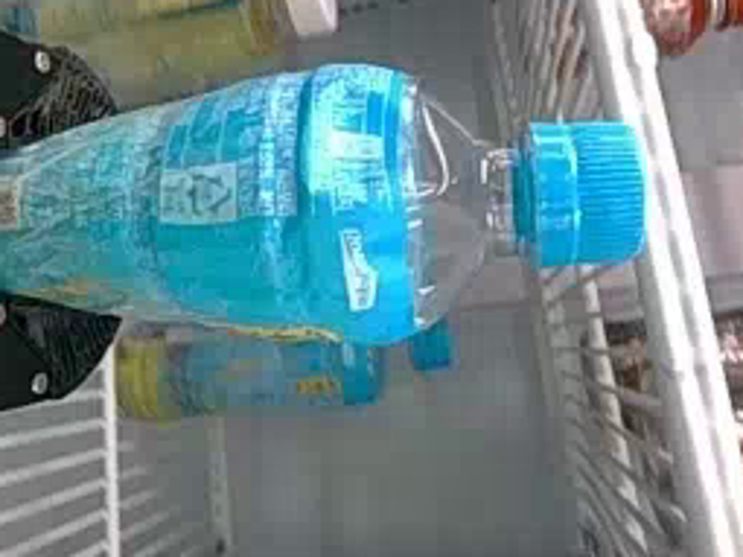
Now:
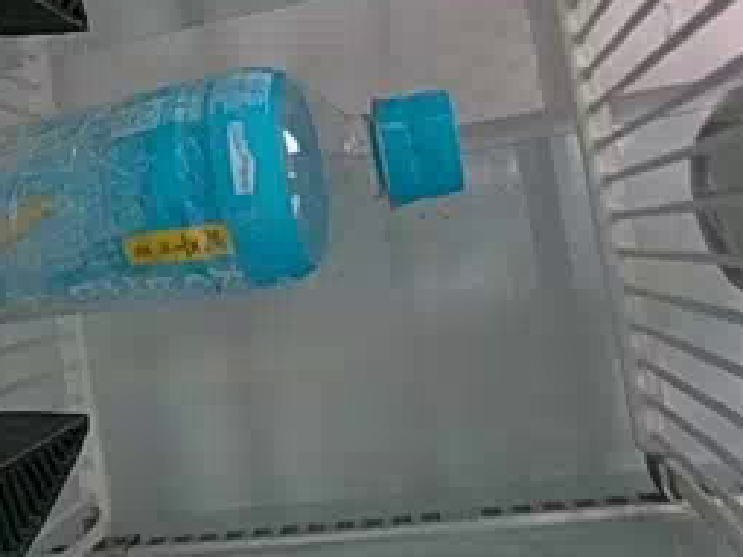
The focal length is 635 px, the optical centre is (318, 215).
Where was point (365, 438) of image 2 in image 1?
[401, 507]
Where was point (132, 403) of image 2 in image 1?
[248, 471]
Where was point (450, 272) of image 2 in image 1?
[462, 399]
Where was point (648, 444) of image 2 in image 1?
[583, 524]
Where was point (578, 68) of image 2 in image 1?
[542, 278]
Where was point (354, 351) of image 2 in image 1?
[396, 447]
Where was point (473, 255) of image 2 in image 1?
[477, 388]
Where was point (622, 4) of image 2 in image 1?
hidden
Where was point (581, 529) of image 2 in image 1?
out of view
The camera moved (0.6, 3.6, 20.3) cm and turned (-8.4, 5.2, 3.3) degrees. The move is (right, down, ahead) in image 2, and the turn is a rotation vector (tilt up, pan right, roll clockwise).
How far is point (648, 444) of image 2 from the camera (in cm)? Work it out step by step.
Same point in image 1: (583, 524)
Lens distortion: small
Without the rotation = (583, 524) rotated by (8.4, -5.2, -3.3) degrees = (518, 395)
Shift in x = 518 - 648 = -130 px
Pixels from centre = 518 - 318 = 200 px
Depth = (focal length * move right - pixels from centre * move ahead) / shift = (635 * 0.6 - 200 * 20.3) / (-130) = (381 - 4060) / (-130) = -3679 / (-130) = 28.3 cm
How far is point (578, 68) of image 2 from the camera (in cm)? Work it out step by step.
Same point in image 1: (542, 278)
Lens distortion: small
Without the rotation = (542, 278) rotated by (8.4, -5.2, -3.3) degrees = (479, 173)
Shift in y = 173 - 68 = 105 px
Pixels from centre = 173 - 215 = -42 px
Depth = (focal length * move down - pixels from centre * move ahead) / shift = (635 * 3.6 - (-42) * 20.3) / 105 = (2286 - (-852.6)) / 105 = 3138.6 / 105 = 29.9 cm
